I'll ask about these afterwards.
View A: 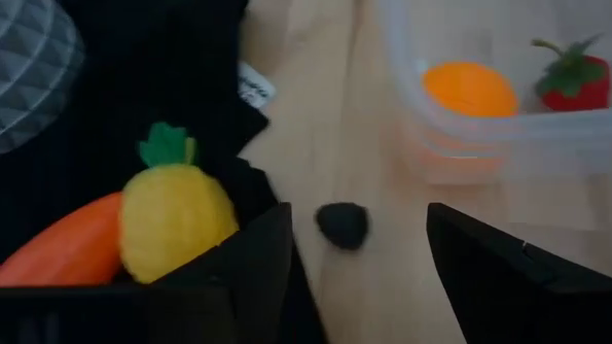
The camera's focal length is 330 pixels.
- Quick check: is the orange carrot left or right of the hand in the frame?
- Left.
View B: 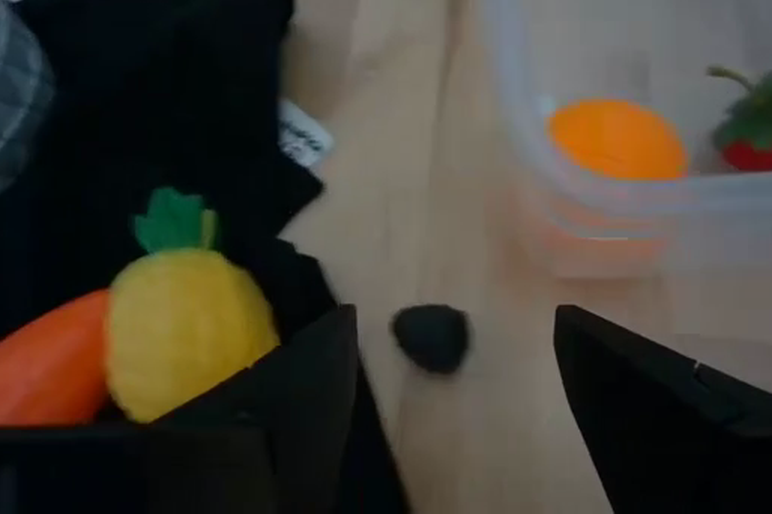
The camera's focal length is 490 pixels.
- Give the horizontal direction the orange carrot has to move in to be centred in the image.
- Right.
